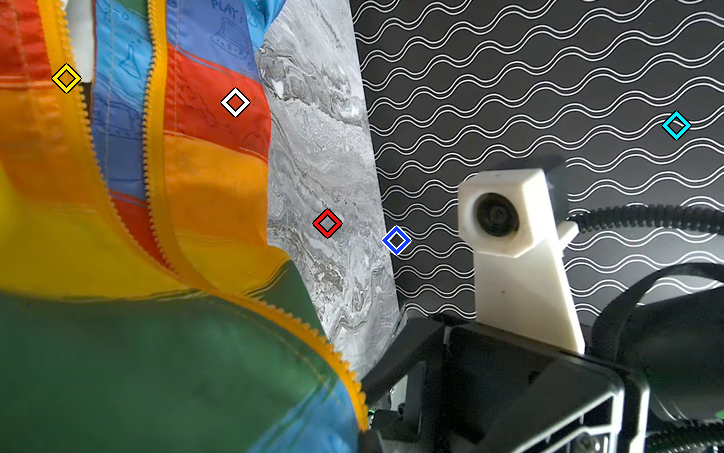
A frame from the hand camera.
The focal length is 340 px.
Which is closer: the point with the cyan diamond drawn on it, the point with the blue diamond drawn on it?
the point with the cyan diamond drawn on it

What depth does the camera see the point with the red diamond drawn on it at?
43.4 centimeters

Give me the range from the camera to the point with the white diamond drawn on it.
22.5 centimeters

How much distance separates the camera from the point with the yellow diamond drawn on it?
13.2 centimeters

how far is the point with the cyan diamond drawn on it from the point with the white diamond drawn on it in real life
59.0 centimeters

